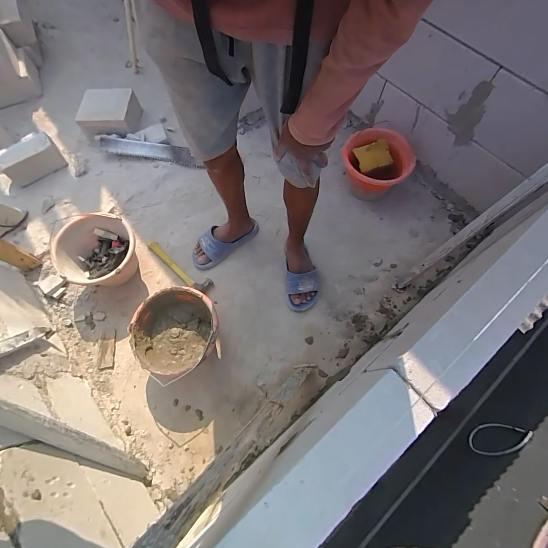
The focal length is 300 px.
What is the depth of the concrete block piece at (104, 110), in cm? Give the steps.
Edges: (76, 113), (142, 113)
Physical size ≈ 26.8 cm
Size in the image = 142 - 76 = 66 px
Depth = focal length × physical size / size in the image = 300 × 26.8 / 66 = 121.8 cm
